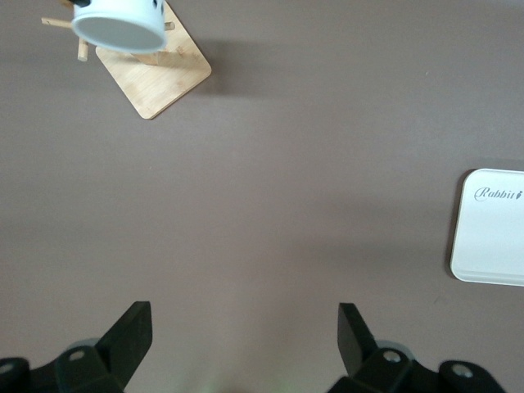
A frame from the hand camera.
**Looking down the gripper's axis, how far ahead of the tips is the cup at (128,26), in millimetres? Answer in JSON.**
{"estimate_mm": 191}

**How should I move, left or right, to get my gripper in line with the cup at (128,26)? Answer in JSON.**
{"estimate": "left"}

